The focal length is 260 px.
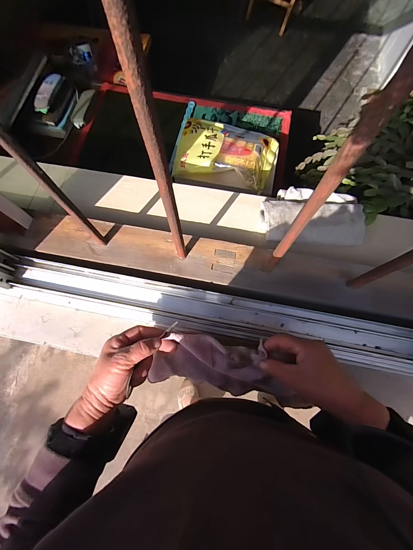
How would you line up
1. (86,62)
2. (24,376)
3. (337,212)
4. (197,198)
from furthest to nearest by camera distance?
(24,376), (86,62), (197,198), (337,212)

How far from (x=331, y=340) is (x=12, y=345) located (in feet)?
4.709

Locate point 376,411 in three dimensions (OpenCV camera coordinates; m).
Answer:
(0.183, 0.147, 0.276)

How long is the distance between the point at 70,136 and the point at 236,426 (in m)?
1.081

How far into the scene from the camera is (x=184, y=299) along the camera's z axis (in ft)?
1.537

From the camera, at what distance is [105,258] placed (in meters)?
0.470

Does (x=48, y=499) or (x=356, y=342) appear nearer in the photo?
(x=48, y=499)

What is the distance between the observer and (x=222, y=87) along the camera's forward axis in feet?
5.888

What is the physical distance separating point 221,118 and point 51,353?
51.90 inches

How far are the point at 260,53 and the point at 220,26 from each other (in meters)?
0.395

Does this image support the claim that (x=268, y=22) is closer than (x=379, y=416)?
No

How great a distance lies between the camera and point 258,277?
0.454m

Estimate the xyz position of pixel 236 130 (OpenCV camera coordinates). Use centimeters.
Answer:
(9.5, -45.2, 80.2)

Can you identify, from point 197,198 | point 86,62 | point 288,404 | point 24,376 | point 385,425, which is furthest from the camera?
point 24,376

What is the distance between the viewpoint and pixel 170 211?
303mm

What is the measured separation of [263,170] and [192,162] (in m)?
0.208

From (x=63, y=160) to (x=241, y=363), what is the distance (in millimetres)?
900

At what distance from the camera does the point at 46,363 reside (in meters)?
1.249

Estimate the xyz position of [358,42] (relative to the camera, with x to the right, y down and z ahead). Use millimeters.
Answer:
(1190, -1828, 2013)

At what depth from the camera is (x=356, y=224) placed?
48.1 centimetres

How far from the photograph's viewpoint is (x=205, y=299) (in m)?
0.465

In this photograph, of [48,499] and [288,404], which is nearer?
[48,499]

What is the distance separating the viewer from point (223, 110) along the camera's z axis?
0.994 metres
